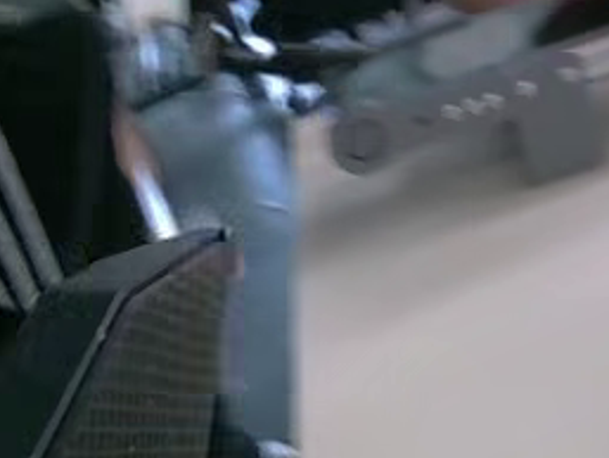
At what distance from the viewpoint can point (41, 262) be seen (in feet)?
3.049

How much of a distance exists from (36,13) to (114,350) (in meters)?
0.494

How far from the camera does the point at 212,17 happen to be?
51.1 cm

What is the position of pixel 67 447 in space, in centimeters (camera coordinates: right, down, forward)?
(-1.6, 1.5, 6.7)

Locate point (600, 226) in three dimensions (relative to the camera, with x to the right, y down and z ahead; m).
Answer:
(0.144, -0.001, 0.439)

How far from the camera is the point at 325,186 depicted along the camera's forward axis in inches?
23.48

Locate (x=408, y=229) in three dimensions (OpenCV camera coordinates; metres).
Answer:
(0.058, 0.000, 0.509)

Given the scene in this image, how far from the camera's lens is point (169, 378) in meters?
0.083

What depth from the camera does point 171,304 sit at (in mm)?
83

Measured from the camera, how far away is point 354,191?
0.573 m

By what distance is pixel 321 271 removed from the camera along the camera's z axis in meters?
0.503

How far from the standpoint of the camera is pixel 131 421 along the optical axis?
0.250ft

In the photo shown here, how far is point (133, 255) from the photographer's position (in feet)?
0.290
